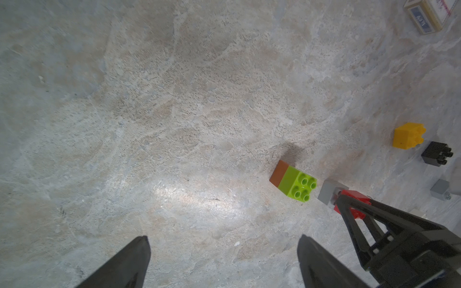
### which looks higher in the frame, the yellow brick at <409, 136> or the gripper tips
The yellow brick at <409, 136>

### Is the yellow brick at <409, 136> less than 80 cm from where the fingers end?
Yes

